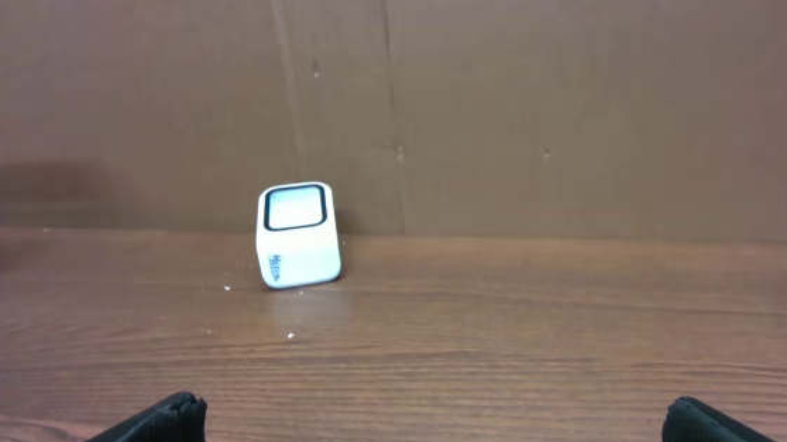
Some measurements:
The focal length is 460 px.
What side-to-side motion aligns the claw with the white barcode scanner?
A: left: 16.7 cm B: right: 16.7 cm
A
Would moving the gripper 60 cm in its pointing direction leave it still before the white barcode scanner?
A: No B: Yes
A
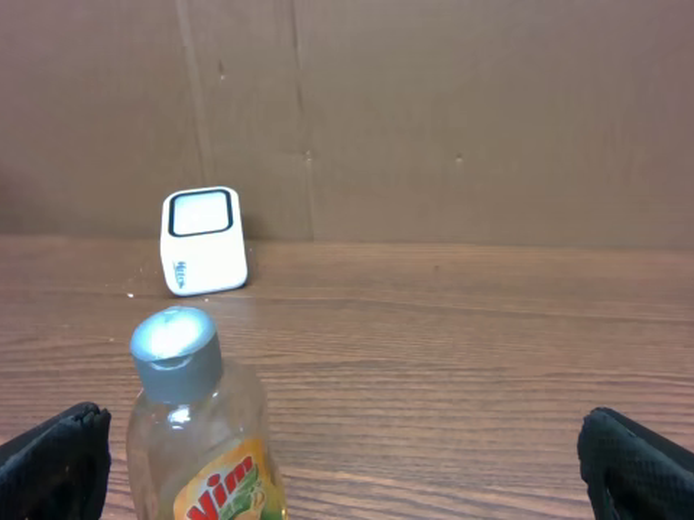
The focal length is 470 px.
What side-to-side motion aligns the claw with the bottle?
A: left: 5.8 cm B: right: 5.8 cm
A
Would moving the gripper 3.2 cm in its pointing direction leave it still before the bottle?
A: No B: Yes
B
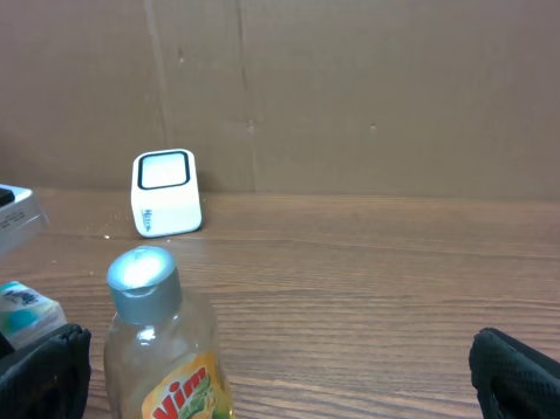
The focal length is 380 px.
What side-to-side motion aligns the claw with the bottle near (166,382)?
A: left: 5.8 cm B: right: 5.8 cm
A
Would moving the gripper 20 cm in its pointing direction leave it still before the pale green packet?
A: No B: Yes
A
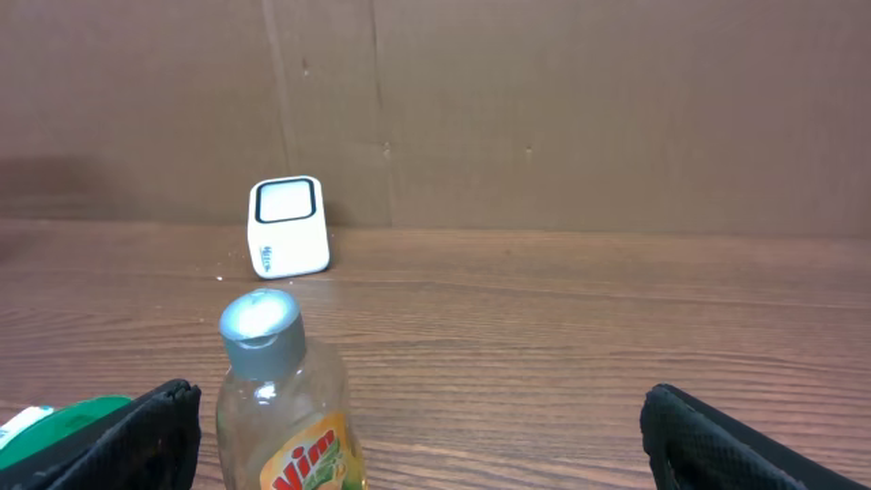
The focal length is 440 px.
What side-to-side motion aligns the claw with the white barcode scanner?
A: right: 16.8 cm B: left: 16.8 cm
B
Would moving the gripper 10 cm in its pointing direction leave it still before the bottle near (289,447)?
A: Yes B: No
B
